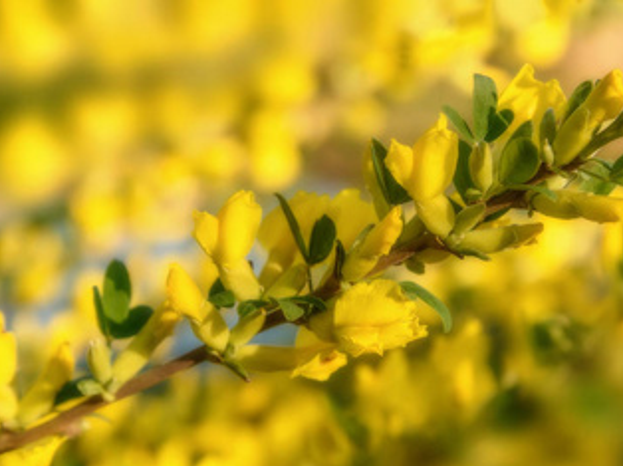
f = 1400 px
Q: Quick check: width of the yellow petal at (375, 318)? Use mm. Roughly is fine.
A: 15 millimetres
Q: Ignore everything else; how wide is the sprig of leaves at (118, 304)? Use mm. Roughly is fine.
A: 14 millimetres
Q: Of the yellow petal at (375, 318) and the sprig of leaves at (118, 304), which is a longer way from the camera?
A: the sprig of leaves
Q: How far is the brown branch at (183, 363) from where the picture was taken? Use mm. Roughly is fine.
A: 310 millimetres
